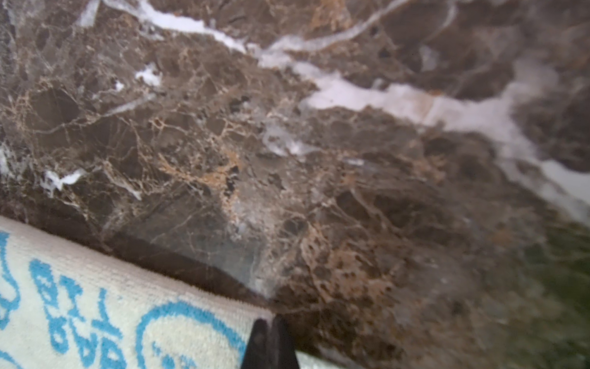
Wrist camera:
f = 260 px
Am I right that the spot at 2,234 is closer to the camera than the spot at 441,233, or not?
no

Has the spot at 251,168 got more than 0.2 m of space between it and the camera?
no

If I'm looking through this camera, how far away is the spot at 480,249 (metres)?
The camera is 0.081 m from the spot at 480,249.

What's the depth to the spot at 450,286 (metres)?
Approximately 0.084 m.

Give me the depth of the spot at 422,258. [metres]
Its depth is about 0.085 m.

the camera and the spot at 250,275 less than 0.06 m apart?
no

